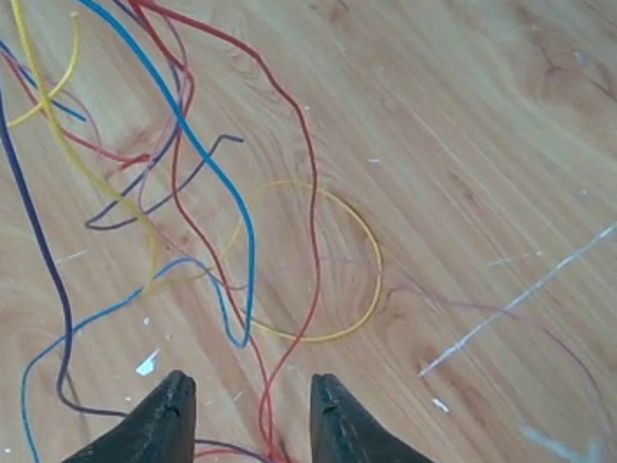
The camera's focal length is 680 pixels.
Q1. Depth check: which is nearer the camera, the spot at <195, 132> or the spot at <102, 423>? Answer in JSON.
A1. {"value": "spot at <102, 423>"}

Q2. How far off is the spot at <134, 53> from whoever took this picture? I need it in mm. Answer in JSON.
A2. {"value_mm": 517}

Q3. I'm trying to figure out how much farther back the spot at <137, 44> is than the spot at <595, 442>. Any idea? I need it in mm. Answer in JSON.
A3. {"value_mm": 183}

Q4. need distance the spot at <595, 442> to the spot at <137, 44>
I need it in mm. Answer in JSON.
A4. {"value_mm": 407}

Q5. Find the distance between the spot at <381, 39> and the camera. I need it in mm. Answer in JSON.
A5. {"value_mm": 507}

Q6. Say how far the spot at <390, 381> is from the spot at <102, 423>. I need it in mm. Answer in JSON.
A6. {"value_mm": 156}

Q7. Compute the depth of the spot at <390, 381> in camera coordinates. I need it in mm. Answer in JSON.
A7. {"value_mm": 359}

